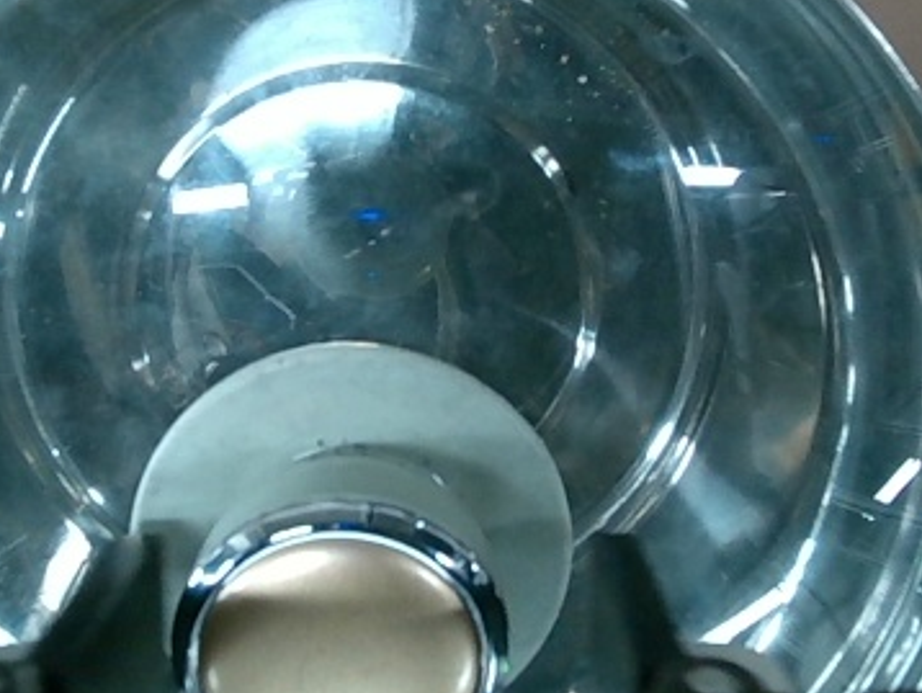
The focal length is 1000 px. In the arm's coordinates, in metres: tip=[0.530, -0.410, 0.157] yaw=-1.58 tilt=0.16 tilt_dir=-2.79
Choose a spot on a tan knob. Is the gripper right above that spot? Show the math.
Tan knob: pixel (341, 673)
Going straight down, the gripper lands at: (375, 576)
Offset right in the image: about -0.004 m
Offset up in the image: about 0.005 m, after correcting for the viewing angle (in raw pixels, the point is below the landing spot)
Image right, in the arm's axes = (cos(yaw), sin(yaw)) = (cos(-1.58), sin(-1.58)) = (-0.009, -1.000)
Image up, in the arm's axes = (-sin(yaw), cos(yaw)) = (1.000, -0.009)
Move = offset right * image right + offset up * image up = -0.004 * (-0.009, -1.000) + 0.005 * (1.000, -0.009) = (0.005, 0.004) m
Target = tip + move = (0.530, -0.410) + (0.005, 0.004) = (0.535, -0.406) m
Distance to move = sqrt(0.005^2 + 0.004^2) = 0.006 m
Lined up (within 0.02 m)? 0.006 < 0.02, so yes
